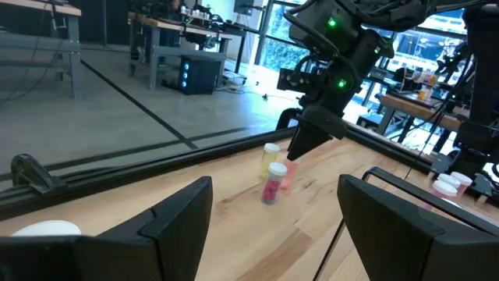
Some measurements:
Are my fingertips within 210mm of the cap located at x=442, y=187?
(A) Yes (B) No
B
